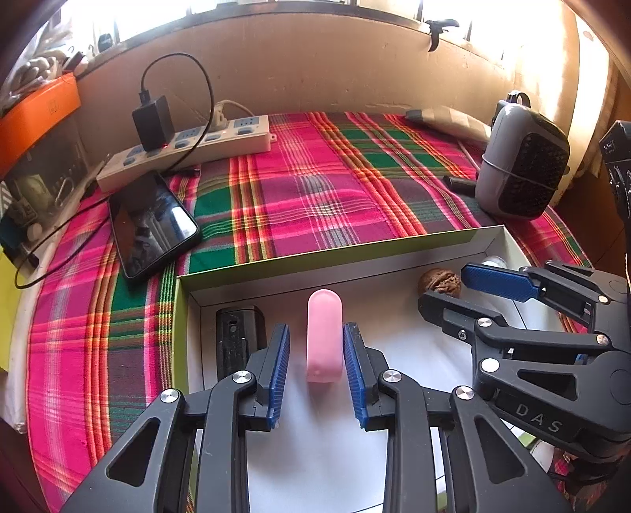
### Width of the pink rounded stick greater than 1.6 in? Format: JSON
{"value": false}

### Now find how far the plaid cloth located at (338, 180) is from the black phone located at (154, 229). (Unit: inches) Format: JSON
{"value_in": 7.0}

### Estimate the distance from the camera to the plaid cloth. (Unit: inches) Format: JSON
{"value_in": 9.0}

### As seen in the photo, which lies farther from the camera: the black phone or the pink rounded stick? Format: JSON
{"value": "black phone"}

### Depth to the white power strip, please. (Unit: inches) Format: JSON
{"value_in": 9.6}

